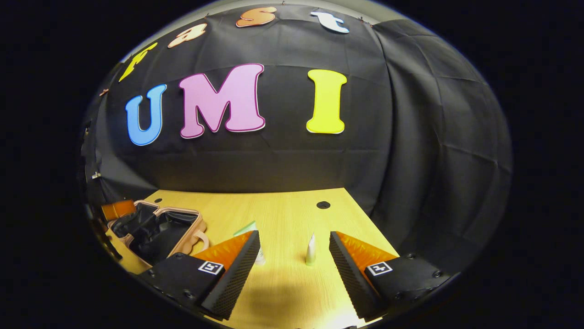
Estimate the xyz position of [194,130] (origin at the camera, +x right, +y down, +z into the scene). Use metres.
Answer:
(-0.377, -0.154, 0.460)

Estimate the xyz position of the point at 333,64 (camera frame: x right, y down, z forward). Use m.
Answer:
(0.167, -0.461, 0.441)

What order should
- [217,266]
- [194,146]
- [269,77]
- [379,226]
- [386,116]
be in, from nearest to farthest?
[217,266]
[269,77]
[194,146]
[386,116]
[379,226]

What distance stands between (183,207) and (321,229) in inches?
23.50

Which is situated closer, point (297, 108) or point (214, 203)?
point (297, 108)

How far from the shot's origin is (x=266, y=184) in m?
0.625

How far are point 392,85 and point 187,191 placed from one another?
1.219 m

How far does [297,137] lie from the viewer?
54.5 cm

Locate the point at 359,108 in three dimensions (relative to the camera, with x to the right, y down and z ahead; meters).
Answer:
(0.283, -0.268, 0.526)

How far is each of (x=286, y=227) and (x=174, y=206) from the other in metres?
0.548

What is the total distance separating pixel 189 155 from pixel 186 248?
16.49 inches

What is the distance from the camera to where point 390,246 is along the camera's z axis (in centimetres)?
27.6

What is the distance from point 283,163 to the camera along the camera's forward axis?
58.6 centimetres

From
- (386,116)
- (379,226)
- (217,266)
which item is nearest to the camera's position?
(217,266)

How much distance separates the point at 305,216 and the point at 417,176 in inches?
21.54

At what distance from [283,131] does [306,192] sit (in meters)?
0.327

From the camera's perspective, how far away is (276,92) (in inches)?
18.19

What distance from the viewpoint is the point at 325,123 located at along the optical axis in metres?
0.535

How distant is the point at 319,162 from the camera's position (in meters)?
0.606

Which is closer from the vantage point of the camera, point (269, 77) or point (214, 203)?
point (269, 77)

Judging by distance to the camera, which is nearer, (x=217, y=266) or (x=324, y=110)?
(x=217, y=266)

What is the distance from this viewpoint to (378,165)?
641mm

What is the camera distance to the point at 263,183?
0.621 meters
